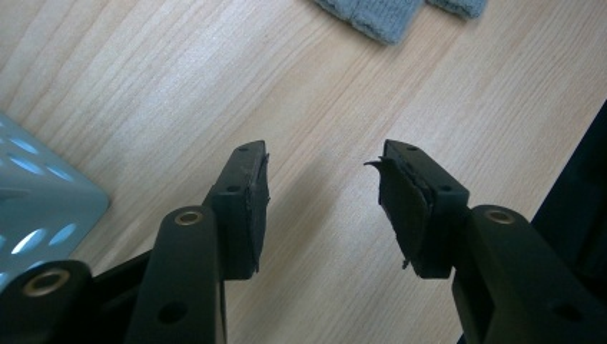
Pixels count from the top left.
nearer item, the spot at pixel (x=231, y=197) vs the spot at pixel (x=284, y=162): spot at pixel (x=231, y=197)
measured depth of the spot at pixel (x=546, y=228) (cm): 15
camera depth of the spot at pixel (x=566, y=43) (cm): 16
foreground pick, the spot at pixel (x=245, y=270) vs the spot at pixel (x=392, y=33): spot at pixel (x=245, y=270)
